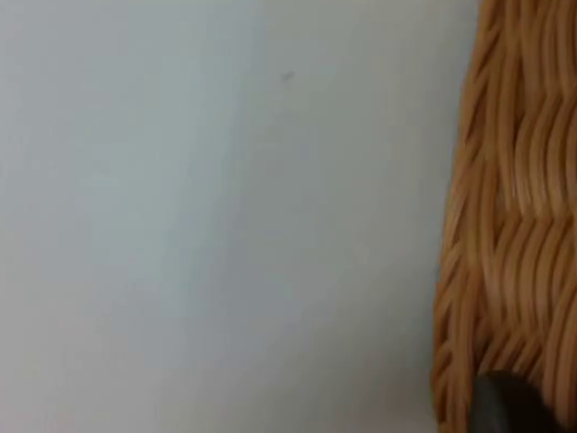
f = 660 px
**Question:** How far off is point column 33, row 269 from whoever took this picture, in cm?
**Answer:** ~13.5 cm

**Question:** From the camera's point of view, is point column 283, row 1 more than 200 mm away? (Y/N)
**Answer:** N

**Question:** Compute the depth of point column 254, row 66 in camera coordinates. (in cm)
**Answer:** ~14.2 cm

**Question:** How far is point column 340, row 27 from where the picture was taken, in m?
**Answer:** ~0.145 m

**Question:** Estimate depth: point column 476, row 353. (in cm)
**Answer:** ~13.4 cm

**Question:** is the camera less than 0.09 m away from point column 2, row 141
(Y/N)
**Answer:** N

